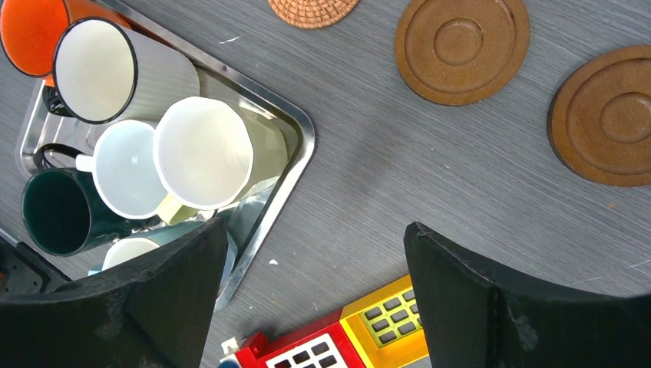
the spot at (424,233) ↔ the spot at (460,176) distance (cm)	20.6
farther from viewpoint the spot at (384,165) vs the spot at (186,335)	spot at (384,165)
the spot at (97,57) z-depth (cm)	30.0
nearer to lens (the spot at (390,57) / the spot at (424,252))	spot at (424,252)
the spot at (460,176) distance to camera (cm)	30.6
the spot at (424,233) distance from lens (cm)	12.3
